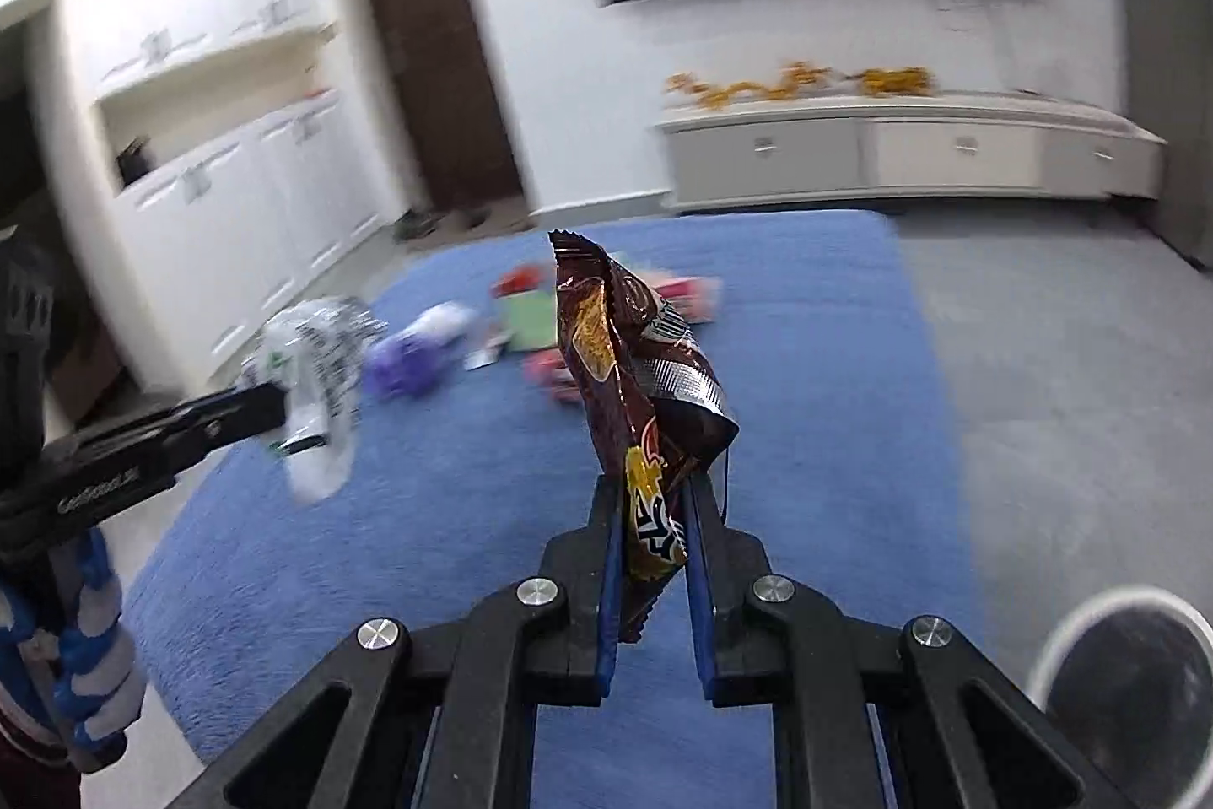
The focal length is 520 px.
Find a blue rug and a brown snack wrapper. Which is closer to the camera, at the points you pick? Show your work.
Blue rug: pixel (844, 466), depth ~ 24.0 cm
Brown snack wrapper: pixel (657, 413), depth ~ 11.8 cm
Depths: 11.8 < 24.0
Closer to the camera: brown snack wrapper
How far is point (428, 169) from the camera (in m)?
2.562
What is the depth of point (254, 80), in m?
1.656
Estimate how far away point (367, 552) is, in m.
0.251
